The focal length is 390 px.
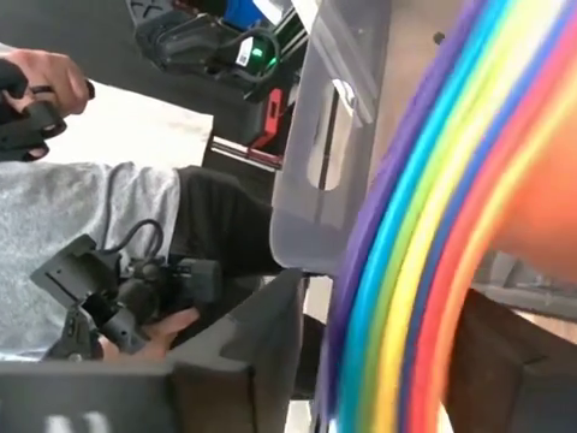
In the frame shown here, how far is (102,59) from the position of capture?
66.58 inches

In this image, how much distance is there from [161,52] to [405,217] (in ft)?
1.37

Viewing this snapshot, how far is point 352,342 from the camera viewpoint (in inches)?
2.92

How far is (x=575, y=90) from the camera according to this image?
0.190 feet

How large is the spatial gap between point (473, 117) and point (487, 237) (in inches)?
0.84

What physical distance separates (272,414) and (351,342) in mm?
21

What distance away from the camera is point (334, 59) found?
241 millimetres

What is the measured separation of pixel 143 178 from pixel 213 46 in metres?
0.23

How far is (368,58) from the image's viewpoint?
0.824 ft

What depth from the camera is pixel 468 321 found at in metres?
0.07

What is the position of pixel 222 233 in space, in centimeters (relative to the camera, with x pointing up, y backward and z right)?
(-2.6, -58.2, -9.5)

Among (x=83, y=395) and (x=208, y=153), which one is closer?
(x=83, y=395)

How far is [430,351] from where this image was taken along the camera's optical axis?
0.233 feet

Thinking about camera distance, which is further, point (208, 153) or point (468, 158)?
point (208, 153)

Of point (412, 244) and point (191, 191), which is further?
point (191, 191)

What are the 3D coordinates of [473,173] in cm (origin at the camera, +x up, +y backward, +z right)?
(0.7, -6.4, 3.2)

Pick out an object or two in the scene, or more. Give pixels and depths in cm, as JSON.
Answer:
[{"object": "banded rims", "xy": [404, 302], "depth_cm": 7.1}]

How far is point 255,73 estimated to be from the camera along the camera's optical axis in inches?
17.41
